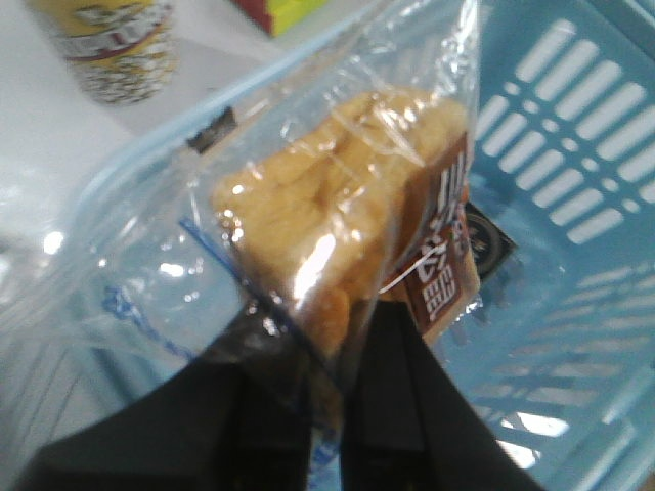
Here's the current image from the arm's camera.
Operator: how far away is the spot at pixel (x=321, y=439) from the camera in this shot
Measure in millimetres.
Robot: That's 95 mm.
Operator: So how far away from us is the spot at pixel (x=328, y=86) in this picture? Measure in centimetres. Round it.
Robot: 13 cm from the camera.
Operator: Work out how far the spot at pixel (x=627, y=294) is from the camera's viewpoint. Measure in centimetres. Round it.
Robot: Close to 30 cm.
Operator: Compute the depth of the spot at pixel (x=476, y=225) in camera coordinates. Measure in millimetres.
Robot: That's 379 mm.
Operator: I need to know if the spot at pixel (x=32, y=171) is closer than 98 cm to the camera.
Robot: Yep
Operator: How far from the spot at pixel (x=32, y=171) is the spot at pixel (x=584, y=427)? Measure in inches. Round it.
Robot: Close to 16 in.
